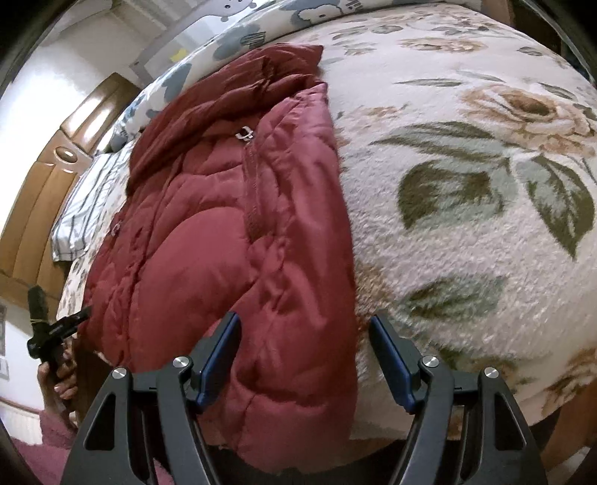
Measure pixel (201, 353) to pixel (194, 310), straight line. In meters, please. Straight line: 0.070 meters.
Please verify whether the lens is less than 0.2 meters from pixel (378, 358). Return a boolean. true
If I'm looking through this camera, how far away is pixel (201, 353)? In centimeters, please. About 8.1 centimeters.
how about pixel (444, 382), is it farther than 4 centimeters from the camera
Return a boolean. true
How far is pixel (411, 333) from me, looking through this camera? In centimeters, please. Approximately 11.5 centimeters.
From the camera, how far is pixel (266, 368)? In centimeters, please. Close to 10.4 centimeters.
